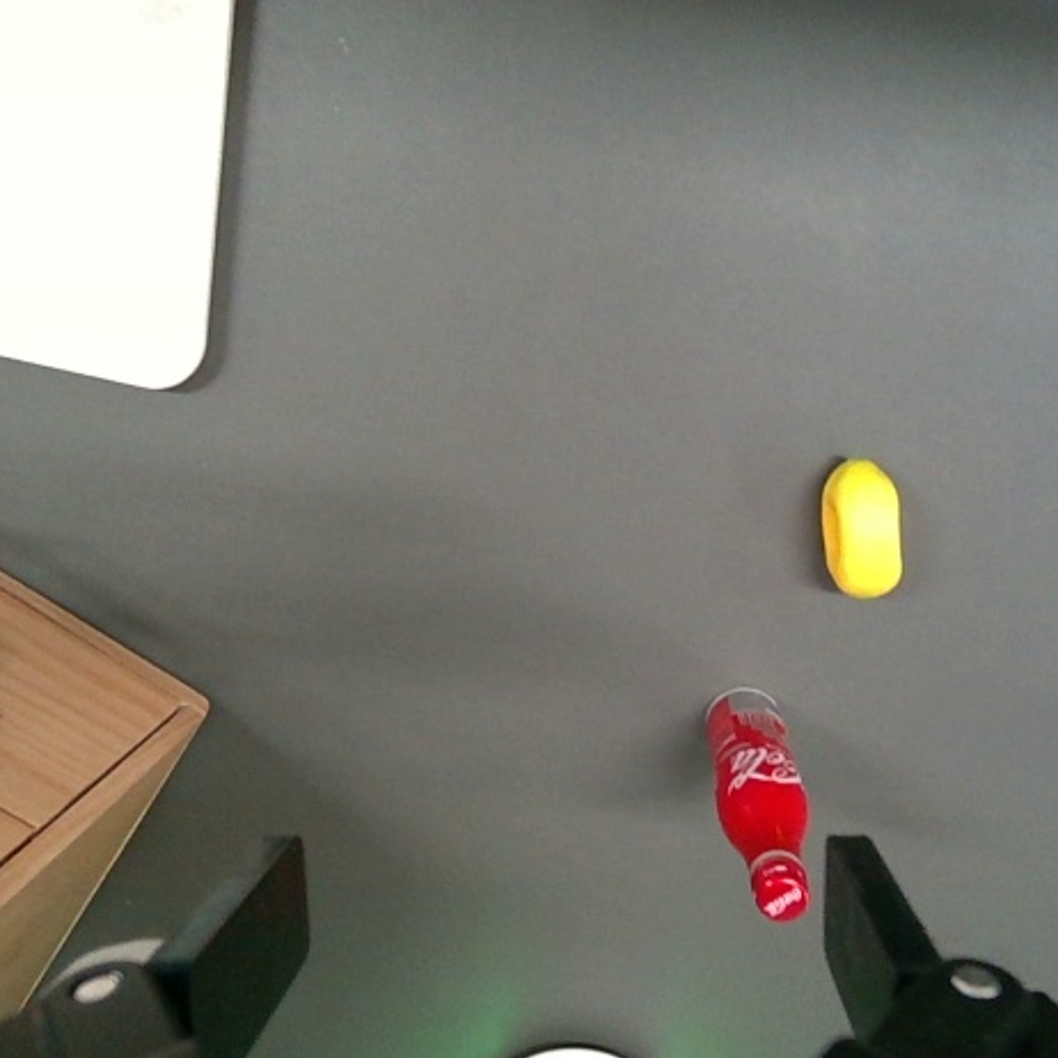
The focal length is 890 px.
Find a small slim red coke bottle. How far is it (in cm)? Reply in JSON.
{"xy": [761, 788], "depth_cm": 49.1}
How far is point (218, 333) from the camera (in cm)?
53.9
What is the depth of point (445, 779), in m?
0.628
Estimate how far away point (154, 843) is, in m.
0.648
